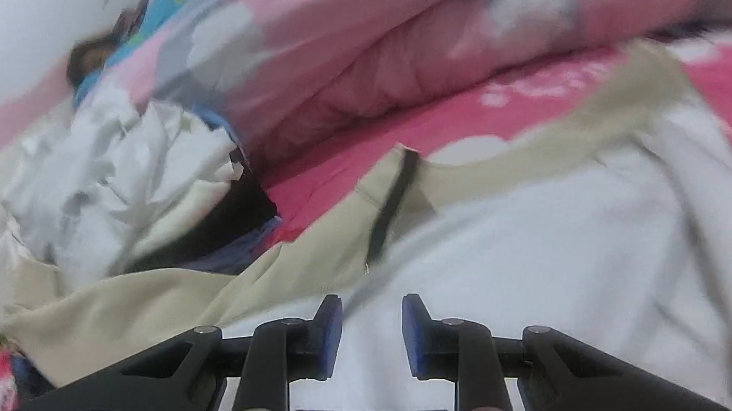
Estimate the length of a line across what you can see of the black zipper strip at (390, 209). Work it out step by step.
Real size ≈ 10.7 cm
Edge pixels: (365, 269), (415, 151)
Size in the image = √((415 - 365)² + (269 - 151)²) = 128 px
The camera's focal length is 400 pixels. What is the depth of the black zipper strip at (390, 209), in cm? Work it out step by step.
Distance = focal length · real size / size in the image = 400 · 10.7 / 128 = 33.4 cm
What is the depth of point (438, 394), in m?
0.212
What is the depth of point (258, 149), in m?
0.576
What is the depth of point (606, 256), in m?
0.223
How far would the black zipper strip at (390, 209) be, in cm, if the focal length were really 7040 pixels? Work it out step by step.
Distance = focal length · real size / size in the image = 7040 · 10.7 / 128 = 588.5 cm
